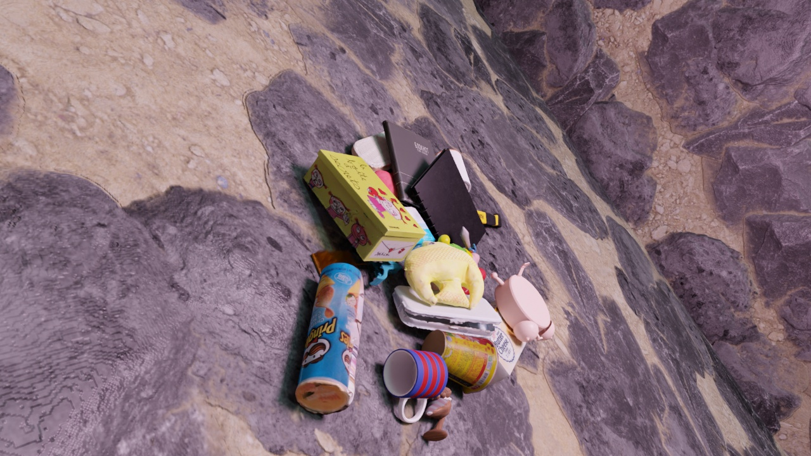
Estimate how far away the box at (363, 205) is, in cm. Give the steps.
Edges: (317, 153), (403, 259)
Physical span ≈ 24.8 cm
Apparent span = √((403 − 317)² + (259 − 153)²) = 136 px
Focal length ≈ 580 px
Distance = focal length × physical span ÷ apparent span = 580 × 24.8 ÷ 136 = 105.8 cm
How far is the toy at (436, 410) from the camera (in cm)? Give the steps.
Edges: (445, 387), (438, 441)
Physical span ≈ 8.8 cm
Apparent span = √((445 − 438)² + (441 − 387)²) = 54 px
Distance = focal length × physical span ÷ apparent span = 580 × 8.8 ÷ 54 = 94.5 cm
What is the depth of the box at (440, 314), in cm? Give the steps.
Edges: (394, 303), (502, 320)
Physical span ≈ 20.5 cm
Apparent span = √((502 − 394)² + (320 − 303)²) = 109 px
Distance = focal length × physical span ÷ apparent span = 580 × 20.5 ÷ 109 = 109.1 cm
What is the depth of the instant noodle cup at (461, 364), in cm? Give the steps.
Edges: (431, 331), (484, 388)
Physical span ≈ 13.9 cm
Apparent span = √((484 − 431)² + (388 − 331)²) = 78 px
Distance = focal length × physical span ÷ apparent span = 580 × 13.9 ÷ 78 = 103.4 cm
